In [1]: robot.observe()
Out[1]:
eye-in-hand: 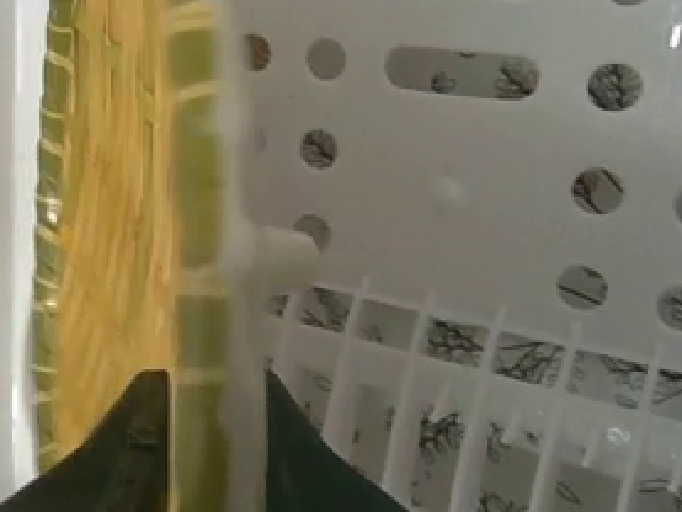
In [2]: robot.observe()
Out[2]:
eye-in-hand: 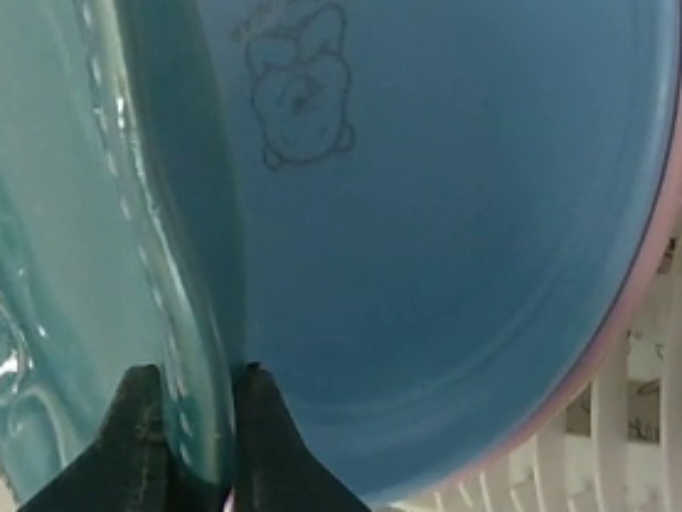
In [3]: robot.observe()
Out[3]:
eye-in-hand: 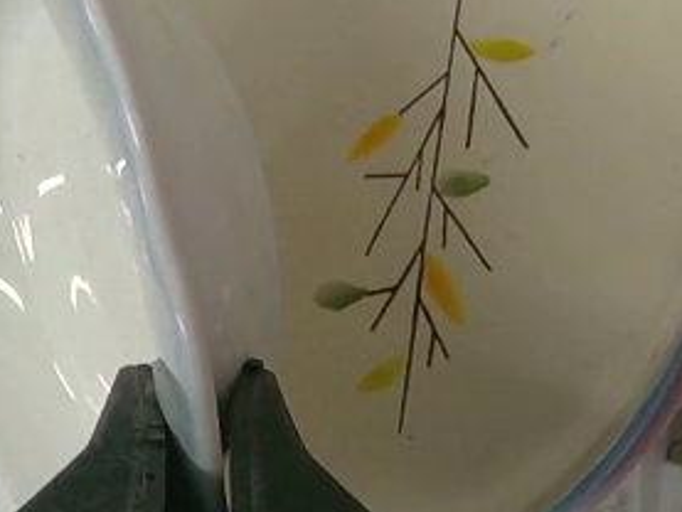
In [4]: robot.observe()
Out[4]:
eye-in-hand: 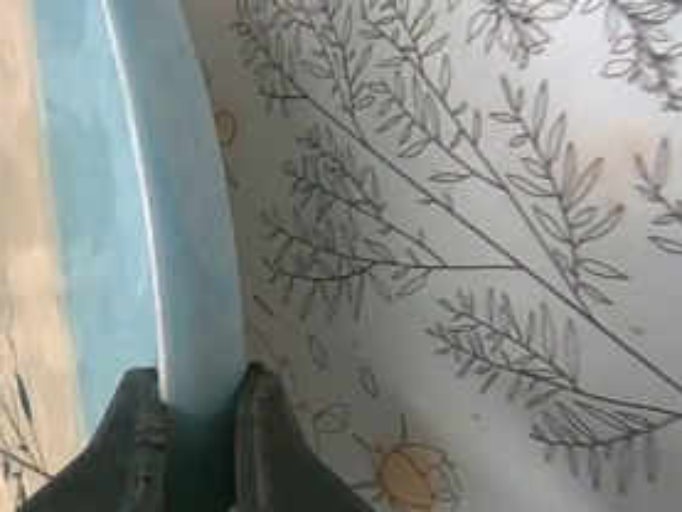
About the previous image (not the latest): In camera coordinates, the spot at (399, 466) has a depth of 19 cm.
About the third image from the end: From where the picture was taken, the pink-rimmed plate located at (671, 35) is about 16 cm away.
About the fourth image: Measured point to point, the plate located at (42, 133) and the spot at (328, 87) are 6 cm apart.
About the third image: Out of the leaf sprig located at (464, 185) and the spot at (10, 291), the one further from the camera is the spot at (10, 291).
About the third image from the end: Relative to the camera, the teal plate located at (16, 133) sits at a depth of 21 cm.
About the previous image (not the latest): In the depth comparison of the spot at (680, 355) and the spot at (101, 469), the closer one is the spot at (101, 469).
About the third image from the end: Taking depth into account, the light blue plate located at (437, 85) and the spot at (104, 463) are 13 cm apart.
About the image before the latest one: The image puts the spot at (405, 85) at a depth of 20 cm.
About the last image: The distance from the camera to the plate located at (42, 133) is 21 cm.
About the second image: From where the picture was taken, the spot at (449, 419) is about 20 cm away.
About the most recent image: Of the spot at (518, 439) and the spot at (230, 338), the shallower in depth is the spot at (230, 338).
